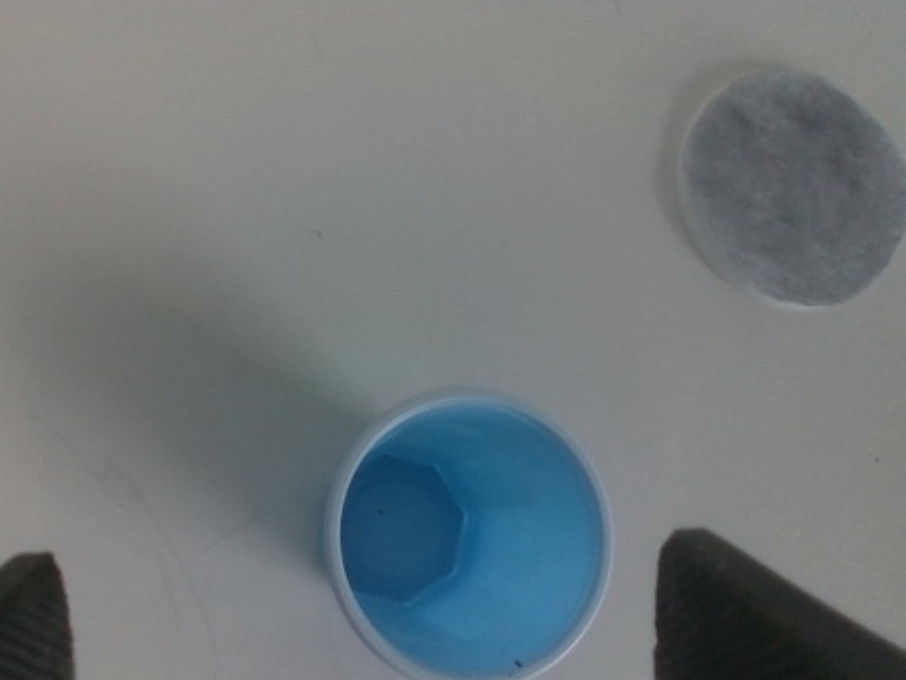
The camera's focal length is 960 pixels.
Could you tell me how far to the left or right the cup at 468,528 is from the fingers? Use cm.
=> 3.6 centimeters to the right
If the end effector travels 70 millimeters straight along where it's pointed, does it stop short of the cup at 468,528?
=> yes
